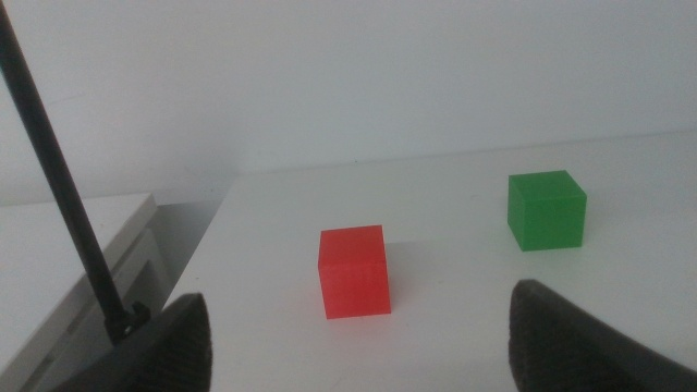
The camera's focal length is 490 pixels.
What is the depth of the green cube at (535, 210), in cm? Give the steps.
Actual size ~ 6.6 cm
Endpoints: (508, 213), (585, 207)
Size in pixels = sqrt((585 - 508)**2 + (213 - 207)**2) = 77 px
Depth = focal length * actual size / size in pixels = 490 * 6.6 / 77 = 42.0 cm
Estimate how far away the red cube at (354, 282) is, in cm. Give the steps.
Actual size ~ 6.9 cm
Endpoints: (349, 228), (357, 314)
Size in pixels = sqrt((357 - 349)**2 + (314 - 228)**2) = 86 px
Depth = focal length * actual size / size in pixels = 490 * 6.9 / 86 = 39.3 cm
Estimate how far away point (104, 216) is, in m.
0.594
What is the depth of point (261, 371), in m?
0.353
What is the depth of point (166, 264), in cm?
72.8
